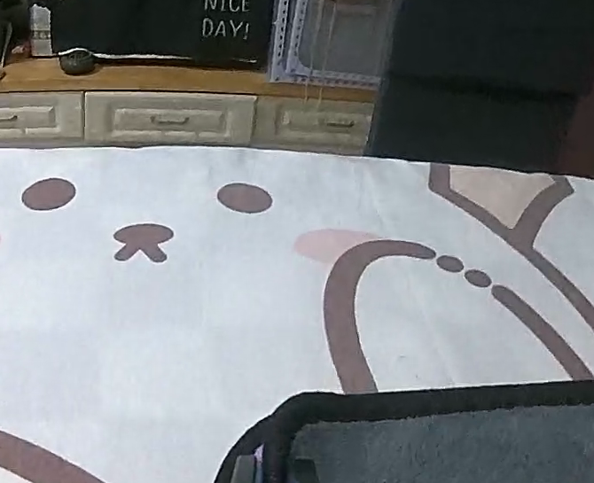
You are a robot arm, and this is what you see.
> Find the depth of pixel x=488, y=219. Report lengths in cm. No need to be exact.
I'd estimate 32 cm.
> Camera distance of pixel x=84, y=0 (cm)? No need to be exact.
Roughly 170 cm from the viewpoint.
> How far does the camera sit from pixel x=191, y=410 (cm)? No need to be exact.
19 cm from the camera.
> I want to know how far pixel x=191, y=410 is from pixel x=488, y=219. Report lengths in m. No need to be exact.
approx 0.19 m
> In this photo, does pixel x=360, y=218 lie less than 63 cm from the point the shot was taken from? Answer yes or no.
yes
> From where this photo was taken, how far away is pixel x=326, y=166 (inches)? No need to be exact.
Its depth is about 13 in.
